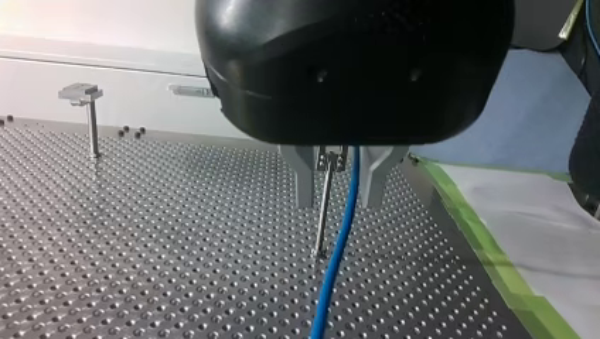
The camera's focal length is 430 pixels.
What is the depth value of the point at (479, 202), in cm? The camera is 69 cm from the point at (479, 202).
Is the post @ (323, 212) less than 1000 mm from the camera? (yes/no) yes
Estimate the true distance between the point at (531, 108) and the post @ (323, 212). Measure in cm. 86 cm or so.
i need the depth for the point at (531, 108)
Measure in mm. 1095 mm.
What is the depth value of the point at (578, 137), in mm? I'd say 844 mm.
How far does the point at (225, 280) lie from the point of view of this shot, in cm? Around 44 cm.
